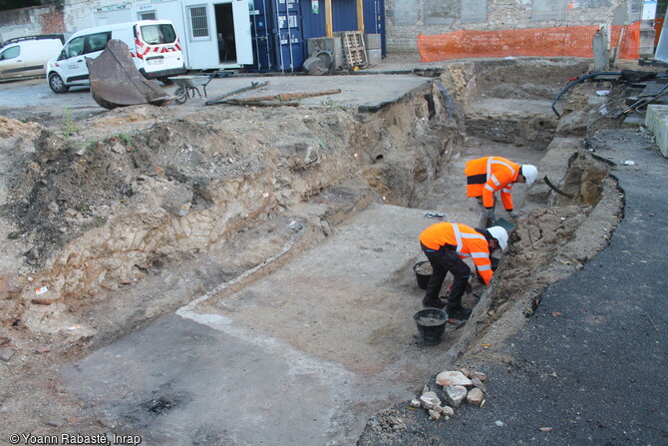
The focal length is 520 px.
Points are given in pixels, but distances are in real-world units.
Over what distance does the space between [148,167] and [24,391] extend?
11.0 ft

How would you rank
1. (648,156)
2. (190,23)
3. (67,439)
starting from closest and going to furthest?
(67,439), (648,156), (190,23)

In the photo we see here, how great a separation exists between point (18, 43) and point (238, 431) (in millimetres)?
20857

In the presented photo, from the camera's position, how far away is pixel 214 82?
1591cm

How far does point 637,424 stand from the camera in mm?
2736

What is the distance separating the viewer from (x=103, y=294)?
19.3 feet

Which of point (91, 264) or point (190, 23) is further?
point (190, 23)

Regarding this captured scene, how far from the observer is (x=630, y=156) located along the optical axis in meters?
7.51

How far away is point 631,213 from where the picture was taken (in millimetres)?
5410

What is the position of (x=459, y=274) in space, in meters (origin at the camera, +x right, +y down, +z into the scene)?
(1.37, 0.57, 5.73)

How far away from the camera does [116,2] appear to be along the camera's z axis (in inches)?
854

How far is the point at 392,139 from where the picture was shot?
11523 mm

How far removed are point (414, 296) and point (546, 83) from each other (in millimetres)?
13442

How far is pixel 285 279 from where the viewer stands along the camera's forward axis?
684 centimetres

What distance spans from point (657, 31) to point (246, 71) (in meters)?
13.9

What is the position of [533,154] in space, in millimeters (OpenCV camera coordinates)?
(5673, -1952, 14836)

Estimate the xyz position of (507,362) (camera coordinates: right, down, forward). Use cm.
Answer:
(106, 85, 320)

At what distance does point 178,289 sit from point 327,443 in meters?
3.11

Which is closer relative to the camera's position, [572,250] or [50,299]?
[572,250]

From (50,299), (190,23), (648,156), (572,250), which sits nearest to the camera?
(572,250)

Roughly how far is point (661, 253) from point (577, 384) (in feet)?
7.06

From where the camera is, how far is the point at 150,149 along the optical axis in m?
7.16

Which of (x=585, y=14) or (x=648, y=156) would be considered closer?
(x=648, y=156)
